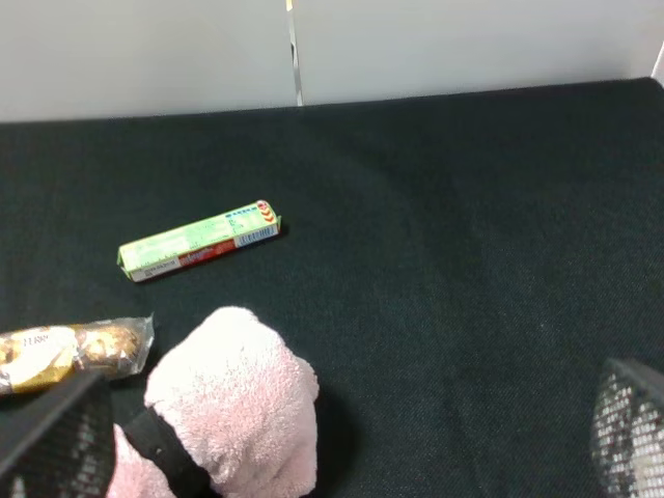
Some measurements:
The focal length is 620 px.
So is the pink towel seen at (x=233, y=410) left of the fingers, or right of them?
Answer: For the pink towel seen at (x=233, y=410), it's left.
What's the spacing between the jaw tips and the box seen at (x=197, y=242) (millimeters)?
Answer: Distance is 412 mm.
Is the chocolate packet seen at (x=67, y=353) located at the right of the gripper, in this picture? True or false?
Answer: False
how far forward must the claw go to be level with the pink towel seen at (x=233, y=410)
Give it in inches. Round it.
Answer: Looks like 7 in.
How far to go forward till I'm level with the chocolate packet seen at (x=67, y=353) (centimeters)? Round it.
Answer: I'd say 28 cm.
